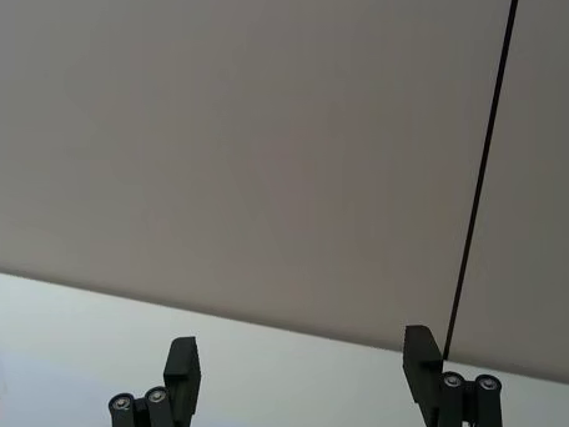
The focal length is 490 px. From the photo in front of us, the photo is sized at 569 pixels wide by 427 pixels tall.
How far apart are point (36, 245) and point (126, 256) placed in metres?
0.127

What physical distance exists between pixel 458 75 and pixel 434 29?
0.118 ft

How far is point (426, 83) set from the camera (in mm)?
356

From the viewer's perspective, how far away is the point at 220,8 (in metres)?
0.389

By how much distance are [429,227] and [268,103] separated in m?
0.167

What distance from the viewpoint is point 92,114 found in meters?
0.476

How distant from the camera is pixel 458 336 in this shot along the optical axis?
0.428 meters

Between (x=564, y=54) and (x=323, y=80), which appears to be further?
(x=323, y=80)

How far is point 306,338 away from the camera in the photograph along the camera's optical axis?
0.465 metres

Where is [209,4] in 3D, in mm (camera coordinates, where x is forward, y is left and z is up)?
(392, 60, 166)

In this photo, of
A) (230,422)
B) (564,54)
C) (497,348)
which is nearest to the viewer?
(564,54)

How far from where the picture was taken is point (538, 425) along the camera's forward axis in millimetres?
370

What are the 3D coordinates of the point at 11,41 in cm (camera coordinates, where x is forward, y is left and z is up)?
(47.5, 26.3, 16.6)

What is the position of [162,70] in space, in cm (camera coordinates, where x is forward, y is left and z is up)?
(42.9, 10.6, 12.4)

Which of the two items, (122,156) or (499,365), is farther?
(122,156)

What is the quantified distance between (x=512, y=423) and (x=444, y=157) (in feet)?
0.693

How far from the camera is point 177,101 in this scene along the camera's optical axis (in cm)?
43.7

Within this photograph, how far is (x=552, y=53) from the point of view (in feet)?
1.052

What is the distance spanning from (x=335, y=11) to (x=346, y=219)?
0.166 meters

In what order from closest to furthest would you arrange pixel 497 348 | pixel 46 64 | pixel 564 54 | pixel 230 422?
1. pixel 564 54
2. pixel 230 422
3. pixel 497 348
4. pixel 46 64

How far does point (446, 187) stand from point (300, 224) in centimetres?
13.1

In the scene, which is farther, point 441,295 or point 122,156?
point 122,156

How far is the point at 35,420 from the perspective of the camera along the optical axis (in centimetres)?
38.1
